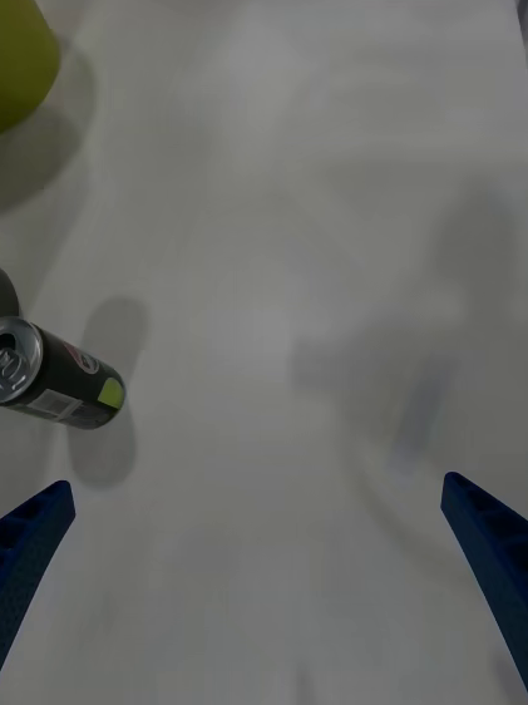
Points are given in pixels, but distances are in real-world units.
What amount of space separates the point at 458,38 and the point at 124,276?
342mm

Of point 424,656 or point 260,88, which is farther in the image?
point 260,88

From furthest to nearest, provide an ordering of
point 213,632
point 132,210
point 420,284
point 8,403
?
1. point 132,210
2. point 420,284
3. point 213,632
4. point 8,403

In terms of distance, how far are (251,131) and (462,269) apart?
213mm

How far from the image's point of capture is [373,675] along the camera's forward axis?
28.9 cm

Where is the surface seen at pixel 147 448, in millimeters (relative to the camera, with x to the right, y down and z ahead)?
(-85, 70, 357)

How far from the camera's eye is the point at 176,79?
0.46m

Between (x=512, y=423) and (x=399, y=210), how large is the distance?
0.569ft

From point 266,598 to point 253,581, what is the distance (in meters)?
0.01

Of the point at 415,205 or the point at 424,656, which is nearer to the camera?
the point at 424,656

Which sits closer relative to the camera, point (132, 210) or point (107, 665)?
point (107, 665)

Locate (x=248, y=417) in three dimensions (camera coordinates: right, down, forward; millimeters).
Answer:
(-11, 46, 349)

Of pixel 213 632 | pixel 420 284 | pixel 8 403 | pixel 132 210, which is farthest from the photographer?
pixel 132 210

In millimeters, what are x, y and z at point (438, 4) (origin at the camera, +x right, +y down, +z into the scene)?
(151, -302, 423)

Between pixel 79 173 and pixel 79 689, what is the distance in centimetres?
40.7

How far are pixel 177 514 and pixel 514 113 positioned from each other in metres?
0.39

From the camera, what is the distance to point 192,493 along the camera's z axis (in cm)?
34.1

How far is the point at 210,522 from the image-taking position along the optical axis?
1.093 feet

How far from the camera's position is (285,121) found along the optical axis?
0.42 m

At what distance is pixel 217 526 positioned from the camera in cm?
33.1

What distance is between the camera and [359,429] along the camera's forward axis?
0.33 meters

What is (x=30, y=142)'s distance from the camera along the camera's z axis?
471 mm

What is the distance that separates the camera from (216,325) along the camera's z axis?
375mm
